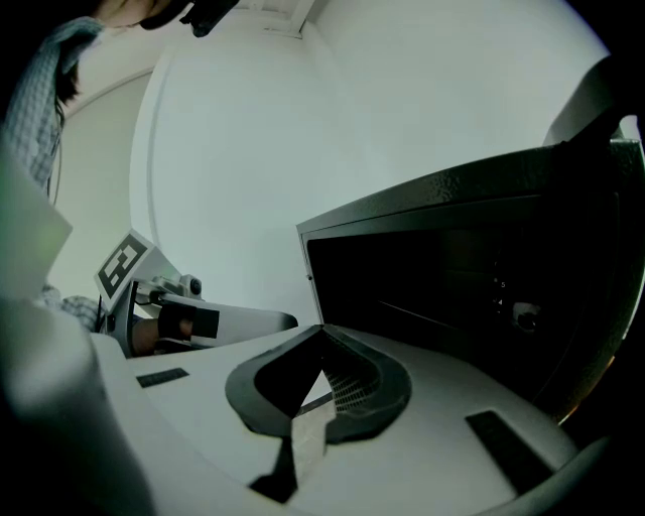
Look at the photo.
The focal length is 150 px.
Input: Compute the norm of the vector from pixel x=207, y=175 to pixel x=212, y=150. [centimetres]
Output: roughly 10 centimetres
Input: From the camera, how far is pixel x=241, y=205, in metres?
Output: Close to 0.48 metres.
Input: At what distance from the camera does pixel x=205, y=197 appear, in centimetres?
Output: That's 43 centimetres.
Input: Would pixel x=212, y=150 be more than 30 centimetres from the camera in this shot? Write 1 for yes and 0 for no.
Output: 1
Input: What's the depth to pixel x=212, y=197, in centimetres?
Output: That's 44 centimetres.
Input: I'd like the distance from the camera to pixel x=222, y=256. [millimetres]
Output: 474 millimetres or so.
